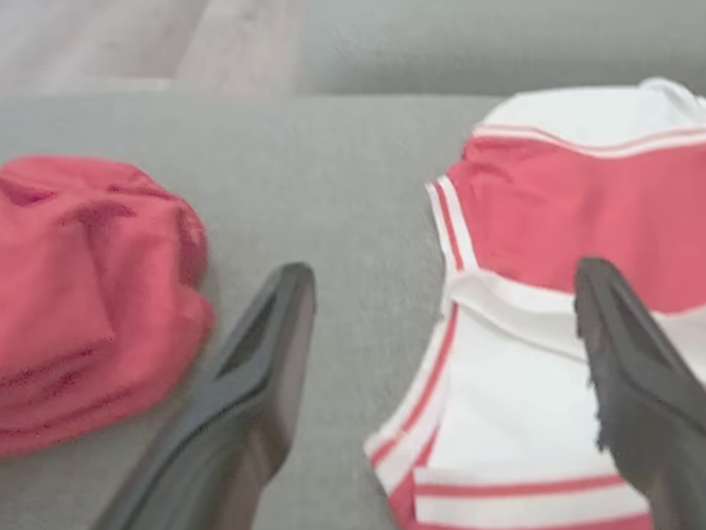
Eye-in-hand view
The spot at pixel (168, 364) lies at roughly 22.6 centimetres from the camera.
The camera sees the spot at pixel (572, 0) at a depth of 62.9 centimetres.
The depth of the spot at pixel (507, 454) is 20.5 centimetres.
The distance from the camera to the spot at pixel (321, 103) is 43.0 centimetres.
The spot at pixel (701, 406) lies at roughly 7.2 centimetres from the camera.
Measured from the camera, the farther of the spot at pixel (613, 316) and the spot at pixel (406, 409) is the spot at pixel (406, 409).
